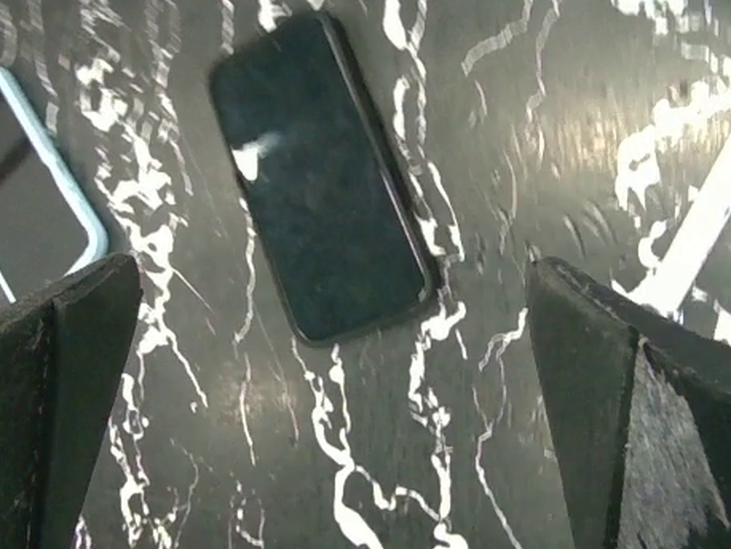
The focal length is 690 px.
From the look of it, the black phone at (x=300, y=125) is 12.9 inches from the camera.
The length of the black phone at (x=300, y=125) is about 5.8 inches.
